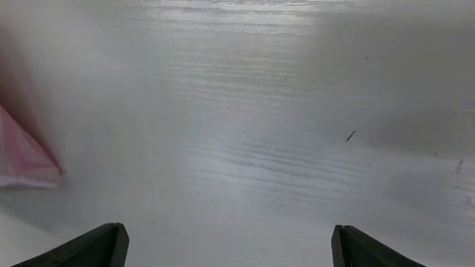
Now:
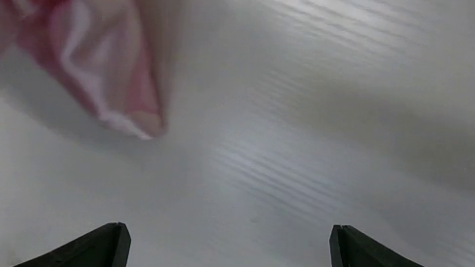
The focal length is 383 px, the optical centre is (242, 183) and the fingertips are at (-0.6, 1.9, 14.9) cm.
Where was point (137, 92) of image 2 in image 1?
[20, 156]
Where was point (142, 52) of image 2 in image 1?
[8, 125]
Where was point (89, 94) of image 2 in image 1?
out of view
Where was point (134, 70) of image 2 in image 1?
[7, 140]
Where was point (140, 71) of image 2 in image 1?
[14, 140]
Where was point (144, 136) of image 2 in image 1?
[49, 185]
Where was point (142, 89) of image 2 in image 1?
[23, 152]
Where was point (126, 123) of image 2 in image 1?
[25, 182]
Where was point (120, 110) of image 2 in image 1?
[12, 174]
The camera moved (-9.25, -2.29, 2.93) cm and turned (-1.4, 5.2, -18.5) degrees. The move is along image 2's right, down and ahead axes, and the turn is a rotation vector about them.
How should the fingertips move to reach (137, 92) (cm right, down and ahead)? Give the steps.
Same point in image 1: (20, 156)
Lens distortion: small
Without the rotation = (20, 156) rotated by (1.4, -5.2, 18.5) degrees = (-6, 66)
Disparity in x = -6 - 137 = -143 px
Pixels from centre = -6 - 242 = -248 px
Depth = (focal length × move right - pixels from centre × move ahead) / disparity = (383 × (-9.25) - (-248) × 2.93) / (-143) = (-3542.75 - (-726.64)) / (-143) = -2816.11 / (-143) = 19.7 cm
Right of the camera = (x - centre x) × depth / focal length = (137 - 242) × 19.7 / 383 = -5.4 cm
Down from the camera = (y - centre y) × depth / focal length = (92 - 183) × 19.7 / 383 = -4.7 cm
Offset = (right, down, depth) - fingertips = (-5.4, -4.7, 19.7) - (-0.6, 1.9, 14.9) = (-4.8, -6.6, 4.8) cm
Is that point where the fingertips would close? no
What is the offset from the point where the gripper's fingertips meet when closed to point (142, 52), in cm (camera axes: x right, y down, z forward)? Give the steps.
Same point in image 1: (8, 125)
Lens distortion: small
Without the rotation = (8, 125) rotated by (1.4, -5.2, 18.5) degrees = (-9, 30)
Disparity in x = -9 - 142 = -151 px
Pixels from centre = -9 - 242 = -251 px
Depth = (focal length × move right - pixels from centre × move ahead) / disparity = (383 × (-9.25) - (-251) × 2.93) / (-151) = (-3542.75 - (-735.43)) / (-151) = -2807.32 / (-151) = 18.6 cm
Right of the camera = (x - centre x) × depth / focal length = (142 - 242) × 18.6 / 383 = -4.9 cm
Down from the camera = (y - centre y) × depth / focal length = (52 - 183) × 18.6 / 383 = -6.4 cm
Offset = (right, down, depth) - fingertips = (-4.9, -6.4, 18.6) - (-0.6, 1.9, 14.9) = (-4.3, -8.3, 3.7) cm
Is that point where the fingertips would close? no
